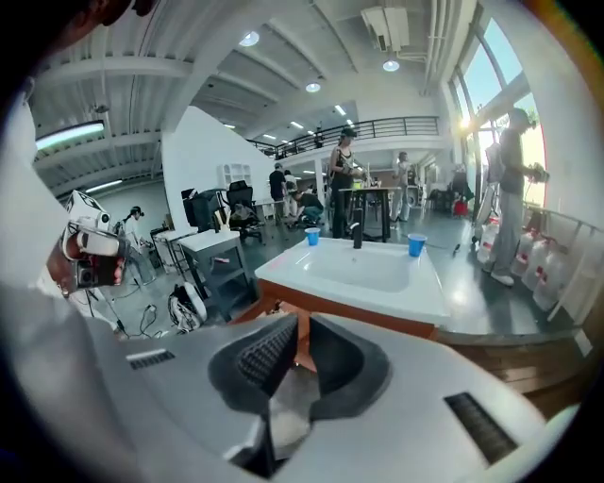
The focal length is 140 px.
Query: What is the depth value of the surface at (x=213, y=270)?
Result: 1.26 m
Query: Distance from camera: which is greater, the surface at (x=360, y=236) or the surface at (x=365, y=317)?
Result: the surface at (x=360, y=236)
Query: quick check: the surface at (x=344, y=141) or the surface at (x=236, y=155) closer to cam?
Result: the surface at (x=344, y=141)
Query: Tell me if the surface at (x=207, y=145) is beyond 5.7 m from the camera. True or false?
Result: false
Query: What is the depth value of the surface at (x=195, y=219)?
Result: 2.30 m
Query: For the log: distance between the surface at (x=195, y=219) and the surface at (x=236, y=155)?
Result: 2.44 m
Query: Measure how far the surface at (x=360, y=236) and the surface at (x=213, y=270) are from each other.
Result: 1.35 m
